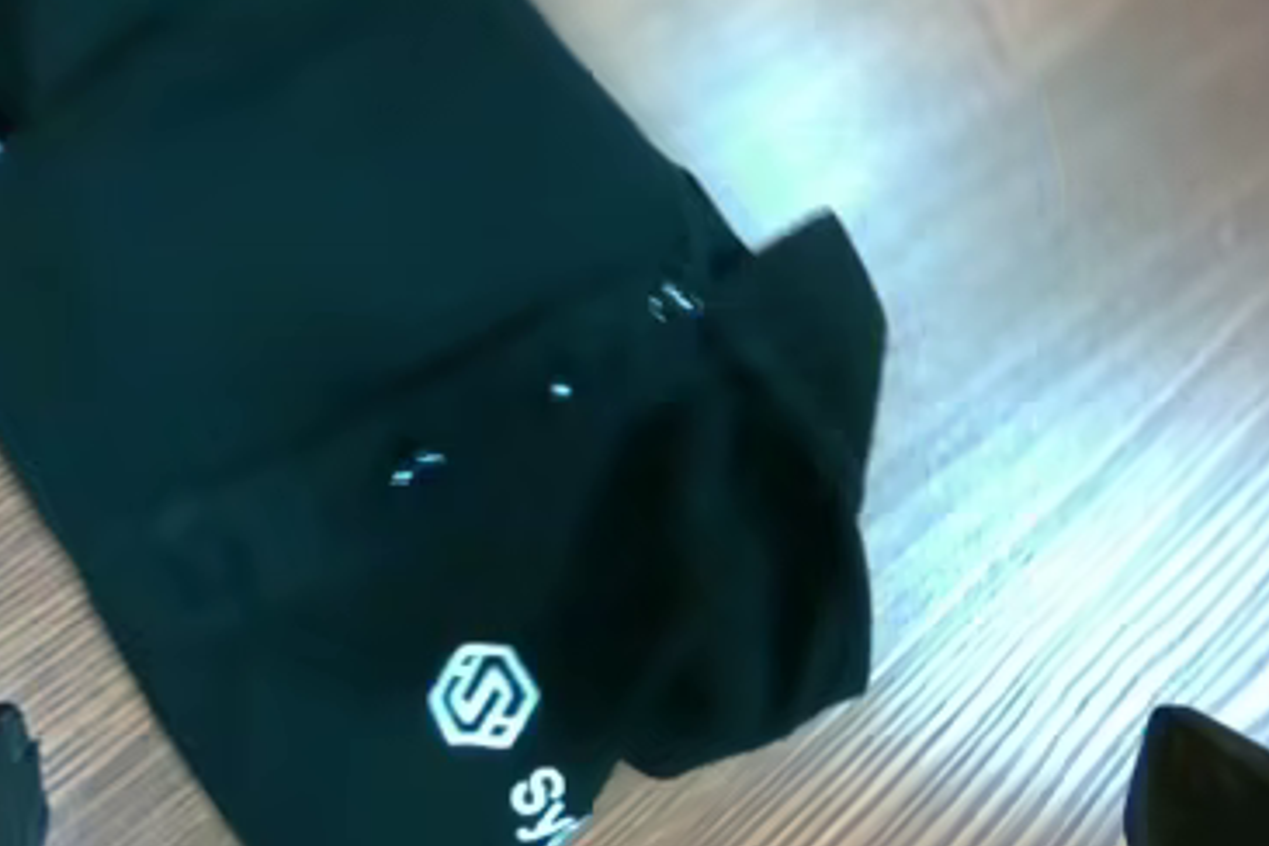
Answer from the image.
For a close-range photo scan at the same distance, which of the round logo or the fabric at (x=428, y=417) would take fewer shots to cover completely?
the round logo
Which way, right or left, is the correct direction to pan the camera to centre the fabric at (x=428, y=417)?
left
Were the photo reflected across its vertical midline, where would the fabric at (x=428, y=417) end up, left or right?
right
